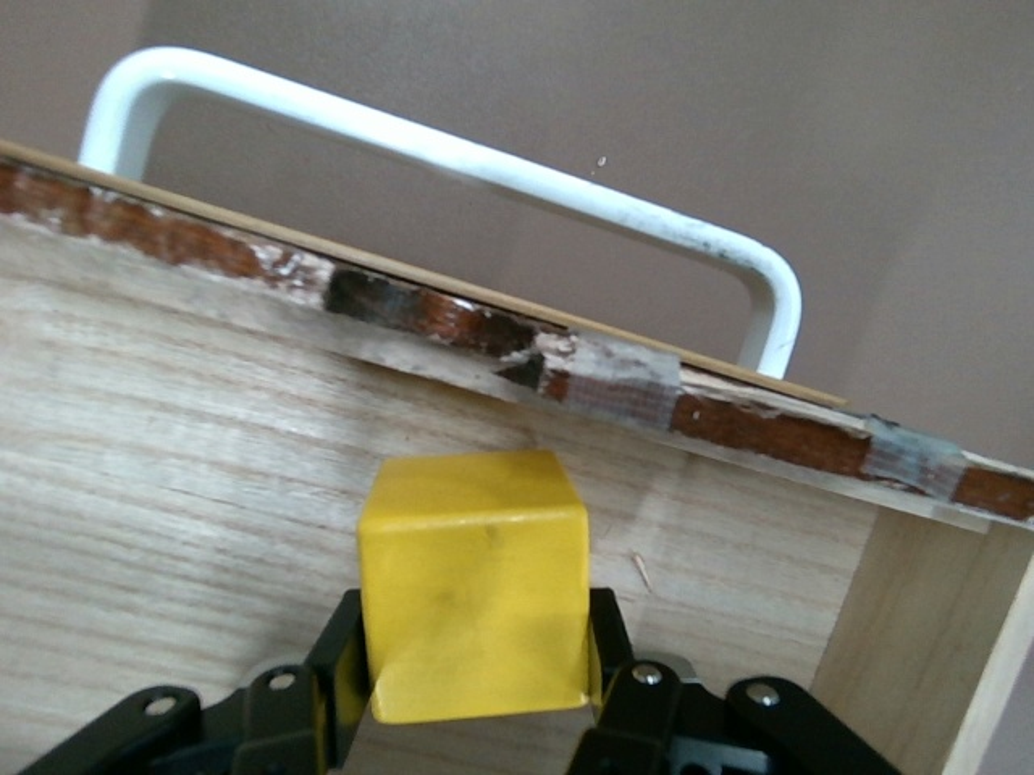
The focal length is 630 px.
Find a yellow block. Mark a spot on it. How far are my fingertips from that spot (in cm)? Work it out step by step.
Where the fingertips would meet: pixel (479, 617), depth ≈ 16.4 cm
Yellow block: pixel (472, 540), depth ≈ 12.7 cm
Ahead = object depth − fingertip depth = 12.7 − 16.4 = -3.7 cm
Right of the fingertips ≈ 0.1 cm
Down from the fingertips ≈ -2.9 cm
Distance = √(ahead² + right² + down²) = √((-3.7)² + 0.1² + (-2.9)²) = 4.7 cm
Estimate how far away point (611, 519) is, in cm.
18.6
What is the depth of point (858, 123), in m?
0.292
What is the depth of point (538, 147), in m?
0.279
